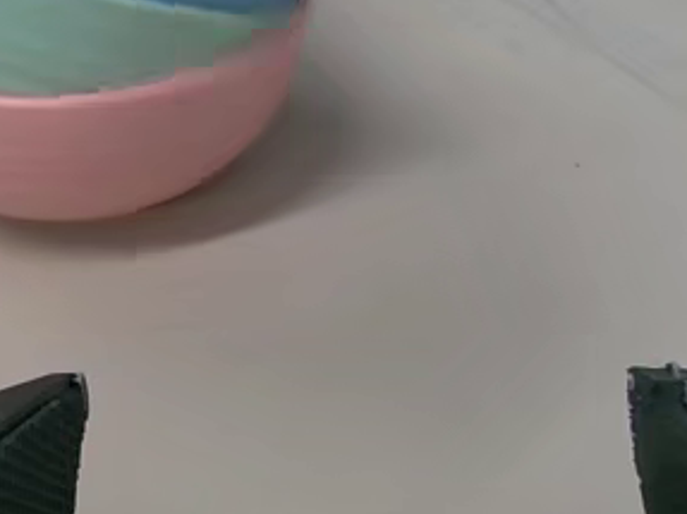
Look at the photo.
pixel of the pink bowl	(53, 130)
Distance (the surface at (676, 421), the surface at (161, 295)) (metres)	0.166
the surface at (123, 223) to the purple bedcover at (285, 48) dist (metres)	Not visible.
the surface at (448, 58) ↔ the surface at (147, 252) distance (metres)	0.148
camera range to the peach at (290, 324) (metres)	Not in this picture.
